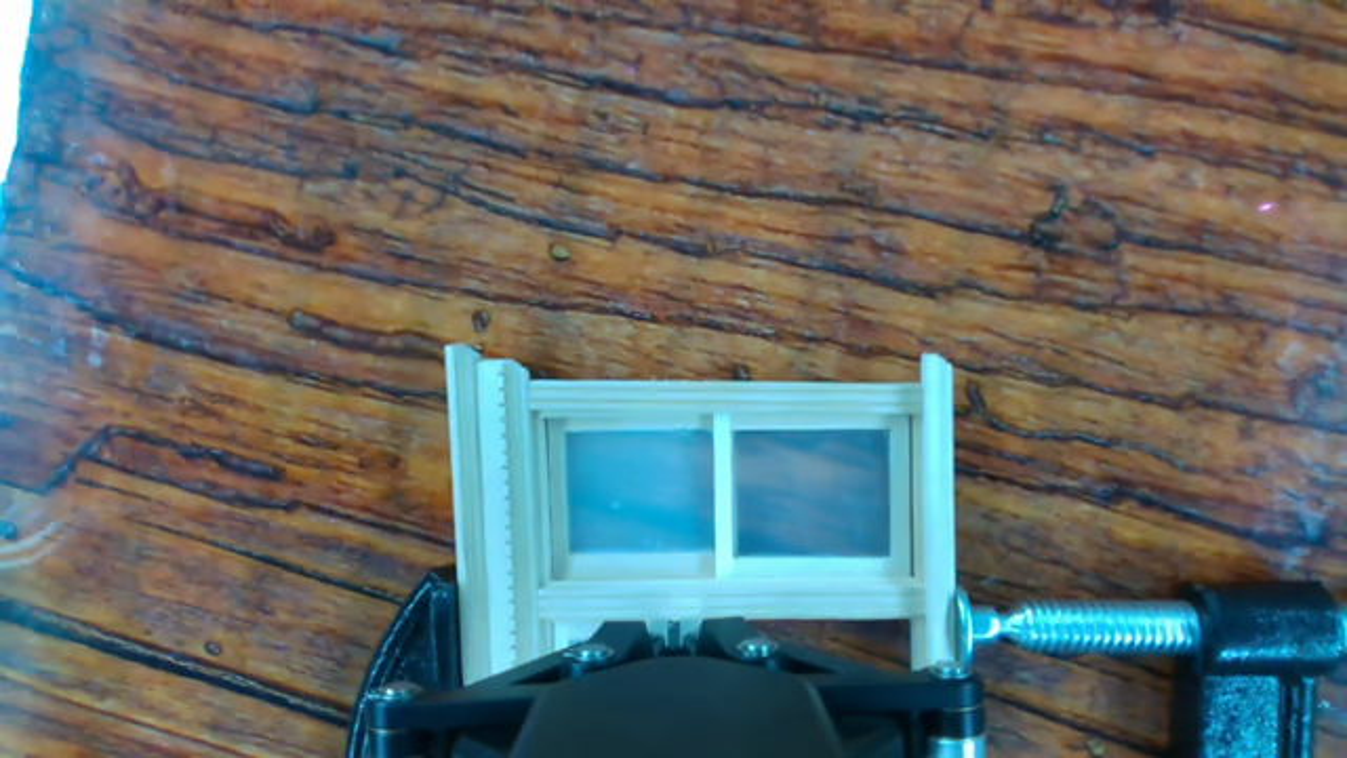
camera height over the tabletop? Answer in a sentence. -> It's 296 millimetres up.
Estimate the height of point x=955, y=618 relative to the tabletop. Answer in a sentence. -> It's 22 millimetres up.
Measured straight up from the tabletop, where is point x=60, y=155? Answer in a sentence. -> It's 0 millimetres up.
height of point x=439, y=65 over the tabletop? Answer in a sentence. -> Its height is 0 millimetres.
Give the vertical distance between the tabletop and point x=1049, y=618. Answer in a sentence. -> Its height is 21 millimetres.
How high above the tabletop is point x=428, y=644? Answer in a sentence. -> It's 22 millimetres up.
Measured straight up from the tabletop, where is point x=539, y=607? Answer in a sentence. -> Its height is 15 millimetres.
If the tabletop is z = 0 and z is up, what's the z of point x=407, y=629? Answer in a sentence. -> It's 21 millimetres up.
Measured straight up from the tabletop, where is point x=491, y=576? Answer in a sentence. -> It's 23 millimetres up.
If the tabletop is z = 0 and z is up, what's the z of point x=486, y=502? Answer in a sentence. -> Its height is 22 millimetres.
